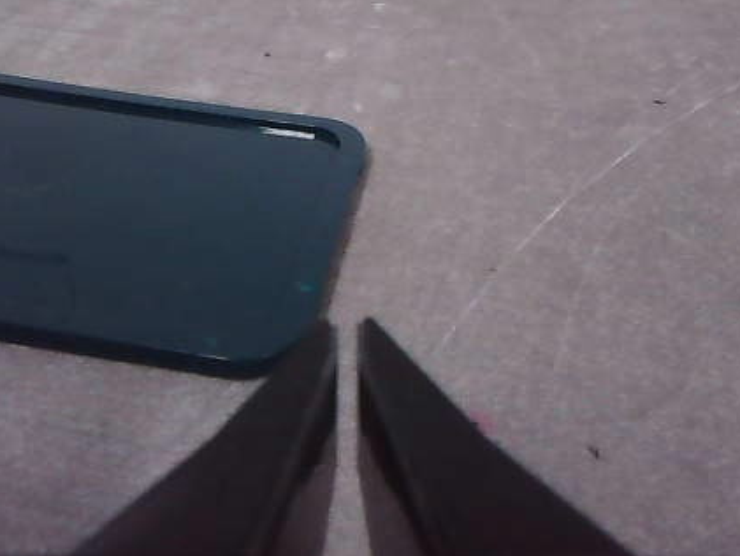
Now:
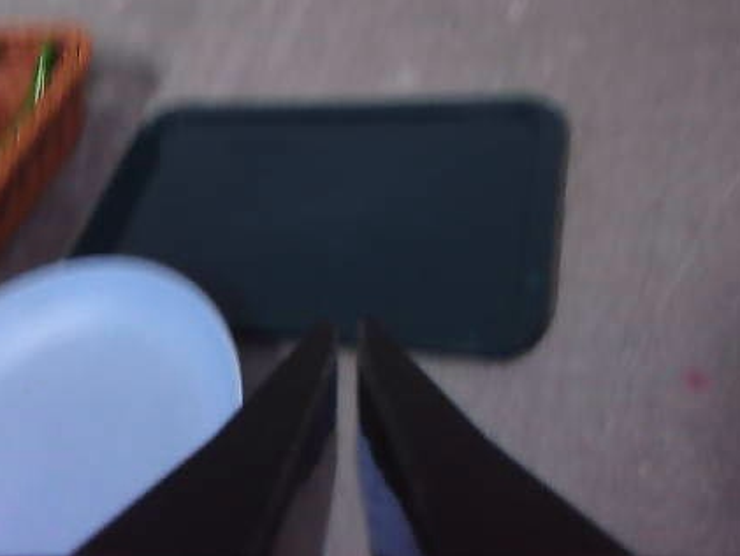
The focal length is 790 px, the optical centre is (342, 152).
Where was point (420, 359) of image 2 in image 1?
[138, 365]
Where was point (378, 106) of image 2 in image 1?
[162, 103]
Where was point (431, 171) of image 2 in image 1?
[207, 171]
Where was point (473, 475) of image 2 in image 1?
on the gripper
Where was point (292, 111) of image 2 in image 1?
[56, 91]
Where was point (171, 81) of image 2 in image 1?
out of view
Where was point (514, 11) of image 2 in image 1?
[332, 54]
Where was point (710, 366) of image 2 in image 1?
[494, 407]
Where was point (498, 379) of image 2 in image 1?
[234, 396]
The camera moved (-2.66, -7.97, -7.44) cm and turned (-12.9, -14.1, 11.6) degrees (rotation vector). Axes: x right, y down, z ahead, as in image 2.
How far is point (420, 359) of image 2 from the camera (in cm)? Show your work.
Match in image 1: (138, 365)
Lens distortion: small
Corrected for the turn = (138, 365) rotated by (12.9, 14.1, -11.6) degrees = (366, 194)
Disparity in y = 194 - 359 = -165 px
Pixels from centre = 194 - 152 = 42 px
Depth = (focal length · move down - pixels from centre · move ahead) / disparity = (790 · (-7.97) - 42 · (-7.44)) / (-165) = (-6296.3 - (-312.48)) / (-165) = -5983.82 / (-165) = 36.3 cm
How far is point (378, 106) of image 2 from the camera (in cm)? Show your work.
Match in image 1: (162, 103)
Lens distortion: small
Corrected for the turn = (162, 103) rotated by (12.9, 14.1, -11.6) degrees = (332, -59)
Disparity in y = -59 - 106 = -165 px
Pixels from centre = -59 - 152 = -211 px
Depth = (focal length · move down - pixels from centre · move ahead) / disparity = (790 · (-7.97) - (-211) · (-7.44)) / (-165) = (-6296.3 - 1569.84) / (-165) = -7866.14 / (-165) = 47.7 cm
